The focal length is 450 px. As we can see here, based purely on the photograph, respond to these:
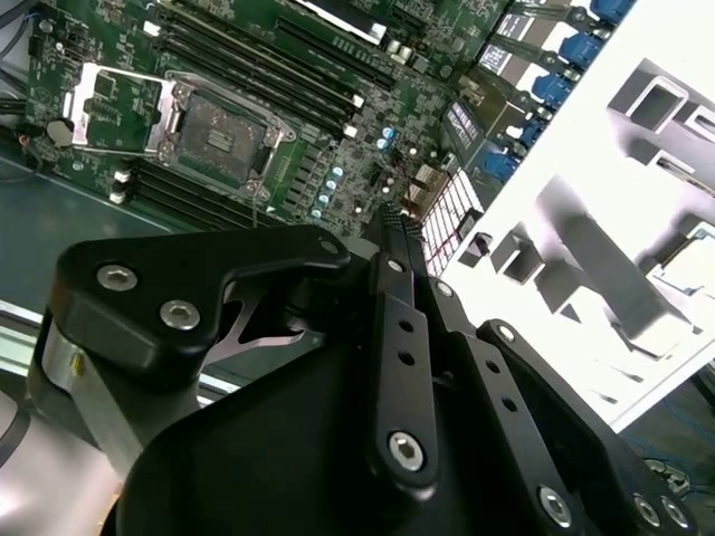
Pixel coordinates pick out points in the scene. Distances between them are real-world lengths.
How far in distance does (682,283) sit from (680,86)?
17.5cm

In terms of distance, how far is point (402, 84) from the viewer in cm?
31.8

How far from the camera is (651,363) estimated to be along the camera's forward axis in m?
0.477

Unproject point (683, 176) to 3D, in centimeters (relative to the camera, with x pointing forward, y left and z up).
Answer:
(34.6, -25.8, 7.0)

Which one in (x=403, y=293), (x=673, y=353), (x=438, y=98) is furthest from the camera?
(x=673, y=353)

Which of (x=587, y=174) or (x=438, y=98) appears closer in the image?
(x=438, y=98)

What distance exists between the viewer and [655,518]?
0.242ft

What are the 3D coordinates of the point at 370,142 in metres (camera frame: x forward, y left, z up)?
(0.339, -0.011, 0.094)

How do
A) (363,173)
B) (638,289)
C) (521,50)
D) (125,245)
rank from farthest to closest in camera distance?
(363,173) → (638,289) → (521,50) → (125,245)

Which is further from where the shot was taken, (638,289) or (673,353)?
(673,353)

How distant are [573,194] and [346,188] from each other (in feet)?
0.629

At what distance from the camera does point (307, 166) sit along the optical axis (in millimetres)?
346

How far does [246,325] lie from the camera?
0.330 feet

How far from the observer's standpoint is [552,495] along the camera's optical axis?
66 mm

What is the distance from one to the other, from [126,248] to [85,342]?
1.8cm

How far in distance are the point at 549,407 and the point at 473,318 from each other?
0.362m

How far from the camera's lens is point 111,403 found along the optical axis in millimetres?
68

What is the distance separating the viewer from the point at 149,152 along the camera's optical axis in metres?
0.335

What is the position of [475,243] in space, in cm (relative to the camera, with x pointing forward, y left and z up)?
(21.5, -5.8, 1.1)

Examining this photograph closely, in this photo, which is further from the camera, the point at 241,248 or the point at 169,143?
the point at 169,143

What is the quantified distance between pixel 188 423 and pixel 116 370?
19mm

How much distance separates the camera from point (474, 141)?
0.796 feet

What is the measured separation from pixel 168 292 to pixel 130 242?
0.014m
